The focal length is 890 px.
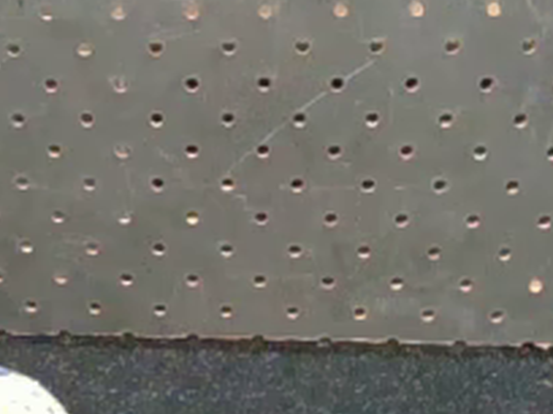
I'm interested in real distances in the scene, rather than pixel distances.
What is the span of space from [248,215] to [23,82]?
97 millimetres

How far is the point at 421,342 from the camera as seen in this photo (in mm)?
358

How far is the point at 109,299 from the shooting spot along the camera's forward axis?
0.348m

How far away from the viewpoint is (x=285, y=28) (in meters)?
0.314

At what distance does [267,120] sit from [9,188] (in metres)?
0.101

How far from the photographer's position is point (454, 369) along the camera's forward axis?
35.0 cm

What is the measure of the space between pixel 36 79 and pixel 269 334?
0.134 metres

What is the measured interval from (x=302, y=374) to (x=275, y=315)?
0.084 feet

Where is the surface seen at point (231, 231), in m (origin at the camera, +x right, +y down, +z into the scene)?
(-0.018, 0.009, 0.340)

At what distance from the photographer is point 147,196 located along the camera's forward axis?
1.094 ft

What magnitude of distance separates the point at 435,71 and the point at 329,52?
37 mm

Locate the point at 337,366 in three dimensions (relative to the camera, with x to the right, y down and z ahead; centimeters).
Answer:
(2.2, 6.1, 34.8)

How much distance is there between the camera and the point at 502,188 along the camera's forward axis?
338 mm

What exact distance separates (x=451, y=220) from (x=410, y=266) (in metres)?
0.023

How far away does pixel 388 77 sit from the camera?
0.322 m

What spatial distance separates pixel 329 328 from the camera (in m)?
0.355

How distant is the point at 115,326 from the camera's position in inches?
13.87

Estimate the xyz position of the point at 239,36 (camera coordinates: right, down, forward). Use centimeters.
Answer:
(-1.4, -6.0, 31.4)
